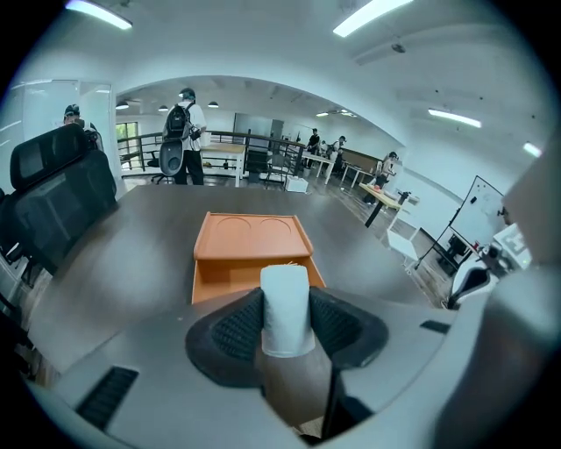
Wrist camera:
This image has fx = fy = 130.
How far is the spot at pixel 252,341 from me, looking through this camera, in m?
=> The spot at pixel 252,341 sits about 0.07 m away.
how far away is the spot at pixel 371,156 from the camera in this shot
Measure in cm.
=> Close to 400 cm.
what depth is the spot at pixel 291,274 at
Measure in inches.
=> Approximately 4 in.
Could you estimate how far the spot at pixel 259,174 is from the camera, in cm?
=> Its depth is about 272 cm.
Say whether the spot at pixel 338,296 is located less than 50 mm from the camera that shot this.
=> no
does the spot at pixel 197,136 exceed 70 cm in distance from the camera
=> yes
